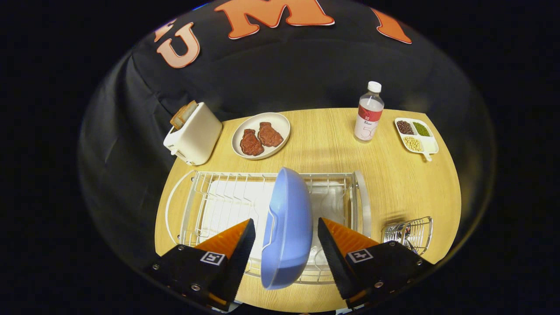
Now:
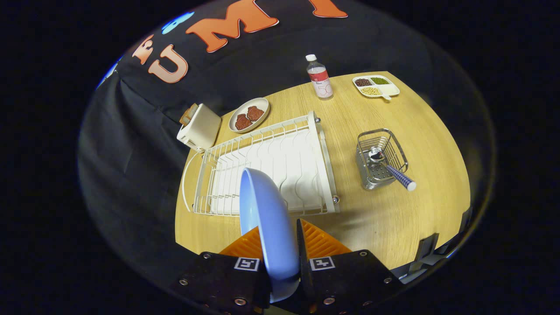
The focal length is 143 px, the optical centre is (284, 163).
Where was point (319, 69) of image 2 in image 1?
[377, 105]
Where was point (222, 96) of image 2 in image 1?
[228, 94]
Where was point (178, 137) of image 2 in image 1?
[166, 143]
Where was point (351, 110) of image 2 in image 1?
[389, 165]
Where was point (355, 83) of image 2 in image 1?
[397, 126]
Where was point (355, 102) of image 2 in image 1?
[394, 155]
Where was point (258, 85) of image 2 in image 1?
[278, 95]
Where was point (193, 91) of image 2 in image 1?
[196, 82]
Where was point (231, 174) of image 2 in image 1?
[226, 214]
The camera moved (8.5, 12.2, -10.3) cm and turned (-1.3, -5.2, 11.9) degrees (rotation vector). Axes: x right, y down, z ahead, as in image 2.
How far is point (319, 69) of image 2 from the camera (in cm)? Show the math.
Same point in image 1: (377, 105)
Lens distortion: too large to triangulate
Depth ≈ 31.2 cm
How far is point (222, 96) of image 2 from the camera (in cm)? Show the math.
Same point in image 1: (228, 94)
Lens distortion: too large to triangulate
Depth ≈ 62.6 cm
